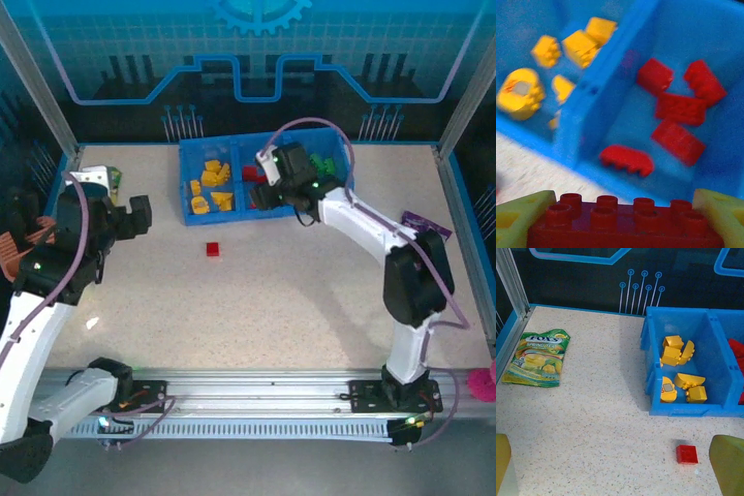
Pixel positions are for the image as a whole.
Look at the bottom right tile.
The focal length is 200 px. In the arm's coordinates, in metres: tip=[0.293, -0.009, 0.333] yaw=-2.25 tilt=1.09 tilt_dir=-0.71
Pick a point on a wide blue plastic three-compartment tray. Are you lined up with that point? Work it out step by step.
Wide blue plastic three-compartment tray: pixel (684, 408)
Spot straight below the gripper: (597, 494)
Error right in the picture ≈ 0.164 m
Error up in the picture ≈ 0.144 m
Picture right, in the arm's axes = (cos(yaw), sin(yaw)) = (cos(-2.25), sin(-2.25)) = (-0.628, -0.778)
Picture up, in the arm's axes = (-sin(yaw), cos(yaw)) = (0.778, -0.628)
Move = error right × picture right + error up × picture up = 0.164 × (-0.628, -0.778) + 0.144 × (0.778, -0.628) = (0.009, -0.218) m
Target = tip + move = (0.293, -0.009) + (0.009, -0.218) = (0.302, -0.227) m
Distance to move = √(0.009² + (-0.218)²) = 0.218 m
Lined up (within 0.02 m)? 0.218 ≥ 0.02, so no
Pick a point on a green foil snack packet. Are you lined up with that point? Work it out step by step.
Green foil snack packet: pixel (537, 358)
Spot straight below the gripper: (597, 494)
Error right in the picture ≈ -0.156 m
Error up in the picture ≈ 0.278 m
Picture right, in the arm's axes = (cos(yaw), sin(yaw)) = (cos(-2.25), sin(-2.25)) = (-0.628, -0.778)
Picture up, in the arm's axes = (-sin(yaw), cos(yaw)) = (0.778, -0.628)
Move = error right × picture right + error up × picture up = -0.156 × (-0.628, -0.778) + 0.278 × (0.778, -0.628) = (0.314, -0.053) m
Target = tip + move = (0.293, -0.009) + (0.314, -0.053) = (0.607, -0.062) m
Distance to move = √(0.314² + (-0.053)²) = 0.318 m
Lined up (within 0.02 m)? 0.318 ≥ 0.02, so no
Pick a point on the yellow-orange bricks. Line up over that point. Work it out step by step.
Yellow-orange bricks: pixel (689, 381)
Spot straight below the gripper: (597, 494)
Error right in the picture ≈ 0.198 m
Error up in the picture ≈ 0.221 m
Picture right, in the arm's axes = (cos(yaw), sin(yaw)) = (cos(-2.25), sin(-2.25)) = (-0.628, -0.778)
Picture up, in the arm's axes = (-sin(yaw), cos(yaw)) = (0.778, -0.628)
Move = error right × picture right + error up × picture up = 0.198 × (-0.628, -0.778) + 0.221 × (0.778, -0.628) = (0.048, -0.293) m
Target = tip + move = (0.293, -0.009) + (0.048, -0.293) = (0.341, -0.302) m
Distance to move = √(0.048² + (-0.293)²) = 0.297 m
Lined up before moving (within 0.02 m)? 0.297 ≥ 0.02, so no
